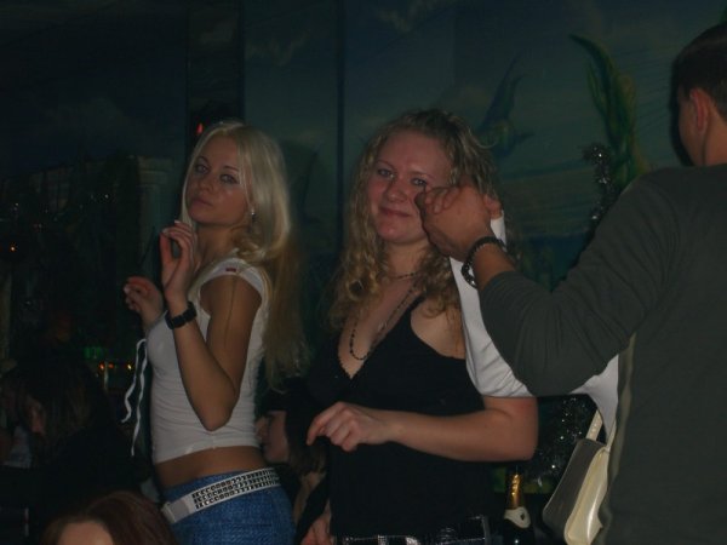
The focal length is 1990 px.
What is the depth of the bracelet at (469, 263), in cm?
286.0
